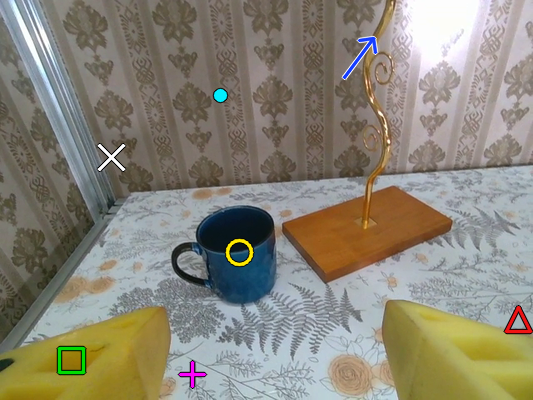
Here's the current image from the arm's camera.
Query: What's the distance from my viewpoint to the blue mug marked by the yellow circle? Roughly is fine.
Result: Close to 13 inches.
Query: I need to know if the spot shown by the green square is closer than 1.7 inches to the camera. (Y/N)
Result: N
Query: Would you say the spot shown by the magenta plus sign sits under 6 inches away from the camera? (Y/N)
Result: N
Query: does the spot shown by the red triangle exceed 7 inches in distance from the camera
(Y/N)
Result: Y
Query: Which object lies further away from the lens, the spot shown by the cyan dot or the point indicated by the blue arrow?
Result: The spot shown by the cyan dot.
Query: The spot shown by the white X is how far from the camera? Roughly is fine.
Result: 25 inches, roughly.
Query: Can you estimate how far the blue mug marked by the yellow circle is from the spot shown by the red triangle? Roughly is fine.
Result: That's roughly 12 inches.
